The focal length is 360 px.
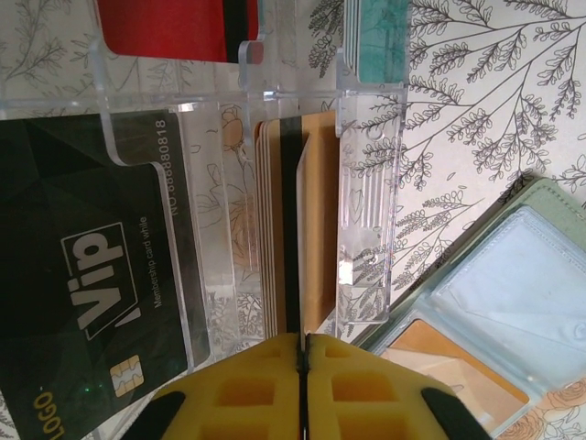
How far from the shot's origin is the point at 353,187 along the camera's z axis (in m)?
0.172

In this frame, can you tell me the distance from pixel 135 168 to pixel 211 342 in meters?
0.066

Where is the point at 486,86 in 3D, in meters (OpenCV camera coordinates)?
(0.082, -0.058, 0.152)

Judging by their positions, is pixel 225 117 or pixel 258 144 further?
pixel 225 117

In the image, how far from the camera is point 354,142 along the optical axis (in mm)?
165

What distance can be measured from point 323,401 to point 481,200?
0.473 ft

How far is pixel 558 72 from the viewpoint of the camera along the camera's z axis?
0.488 ft

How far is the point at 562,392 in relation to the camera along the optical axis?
0.206 metres

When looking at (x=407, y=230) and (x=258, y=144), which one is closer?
(x=258, y=144)

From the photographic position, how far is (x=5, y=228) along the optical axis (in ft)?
0.245

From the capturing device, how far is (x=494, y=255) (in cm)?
17.0

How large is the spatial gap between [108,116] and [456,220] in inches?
6.09

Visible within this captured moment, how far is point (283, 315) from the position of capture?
110 mm

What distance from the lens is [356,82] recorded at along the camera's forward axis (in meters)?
0.108

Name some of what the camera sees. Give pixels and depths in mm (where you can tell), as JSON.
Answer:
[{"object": "black card", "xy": [82, 276], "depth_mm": 89}, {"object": "red card", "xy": [165, 27], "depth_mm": 79}, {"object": "clear tray", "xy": [366, 183]}]

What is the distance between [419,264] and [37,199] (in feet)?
0.537

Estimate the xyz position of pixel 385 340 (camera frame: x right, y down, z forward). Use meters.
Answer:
(0.048, 0.065, 0.192)

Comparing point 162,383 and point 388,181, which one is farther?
point 388,181
